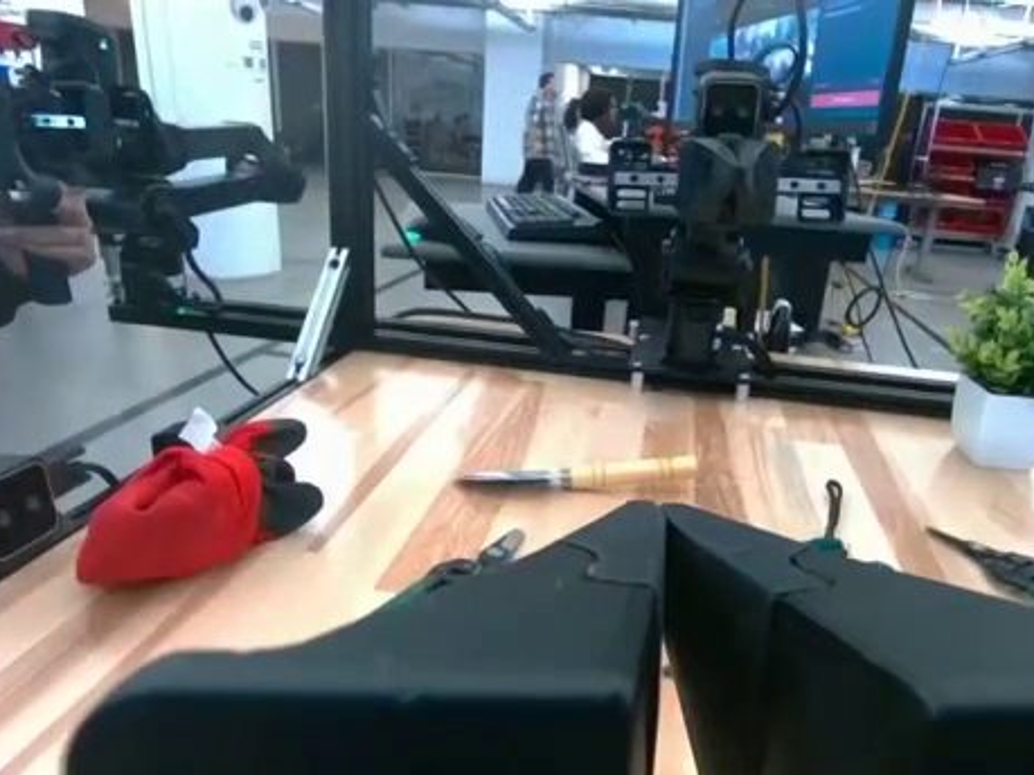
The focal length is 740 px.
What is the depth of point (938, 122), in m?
4.58
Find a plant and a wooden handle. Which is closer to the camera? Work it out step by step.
Plant: pixel (1023, 348), depth ≈ 58.1 cm
Wooden handle: pixel (593, 476), depth ≈ 52.5 cm
Depths: 52.5 < 58.1
Closer: wooden handle
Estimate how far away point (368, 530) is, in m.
0.45
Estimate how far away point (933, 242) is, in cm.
477.8
